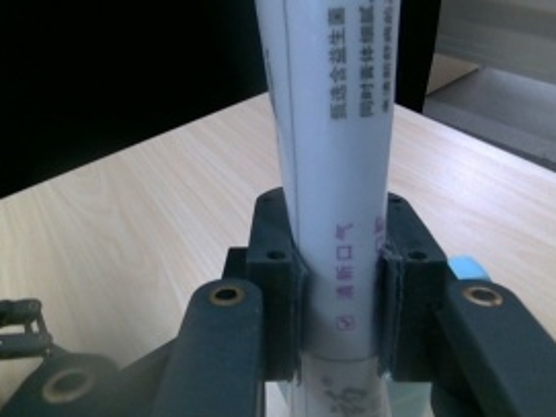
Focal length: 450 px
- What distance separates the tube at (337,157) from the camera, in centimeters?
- About 7.2 cm from the camera.
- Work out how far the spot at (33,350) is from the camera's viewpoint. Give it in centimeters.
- 27.2 cm or so.
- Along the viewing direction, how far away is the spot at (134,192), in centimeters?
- I'd say 47.0 cm.
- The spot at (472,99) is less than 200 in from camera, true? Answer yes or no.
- Yes
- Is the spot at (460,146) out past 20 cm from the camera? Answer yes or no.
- Yes
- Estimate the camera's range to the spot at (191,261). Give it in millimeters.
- Looks like 377 mm.
